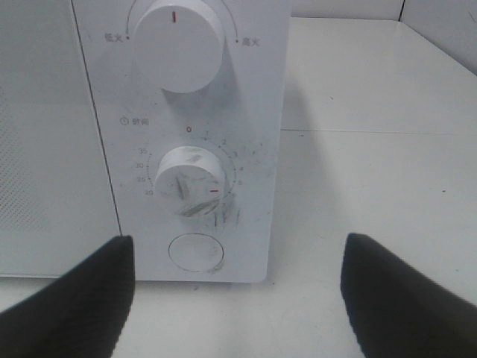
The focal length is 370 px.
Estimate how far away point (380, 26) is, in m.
0.925
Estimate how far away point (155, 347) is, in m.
0.235
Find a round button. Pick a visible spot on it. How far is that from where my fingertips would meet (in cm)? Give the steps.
Where the fingertips would meet: at (239, 261), depth ≈ 12.0 cm
Round button: at (195, 252), depth ≈ 24.0 cm
Forward = object depth − fingertip depth = 24.0 − 12.0 = 12.0 cm
Right of the fingertips ≈ -2.8 cm
Down from the fingertips ≈ 2.6 cm
Distance = √(forward² + right² + down²) = √(12.0² + (-2.8)² + 2.6²) = 12.6 cm
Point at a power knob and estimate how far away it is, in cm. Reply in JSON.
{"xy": [176, 41], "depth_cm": 15.1}
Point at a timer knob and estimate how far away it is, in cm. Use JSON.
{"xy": [188, 180], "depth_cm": 18.9}
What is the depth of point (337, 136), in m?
0.468
